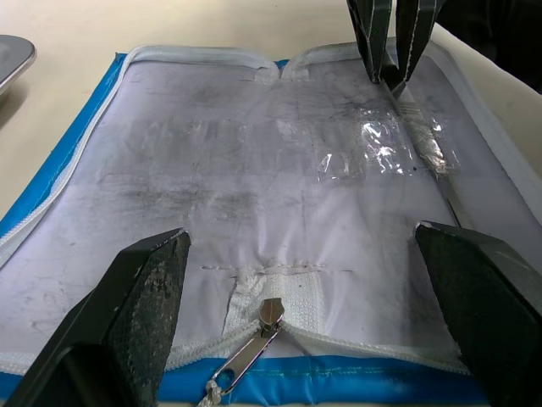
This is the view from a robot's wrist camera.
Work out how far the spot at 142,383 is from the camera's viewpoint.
Roughly 0.064 m from the viewpoint.
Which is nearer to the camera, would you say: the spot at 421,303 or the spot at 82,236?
It looks like the spot at 421,303 is nearer.
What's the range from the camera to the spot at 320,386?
Maybe 0.076 m.
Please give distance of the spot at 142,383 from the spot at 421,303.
I get 0.071 m.
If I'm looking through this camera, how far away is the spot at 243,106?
Maybe 0.155 m.
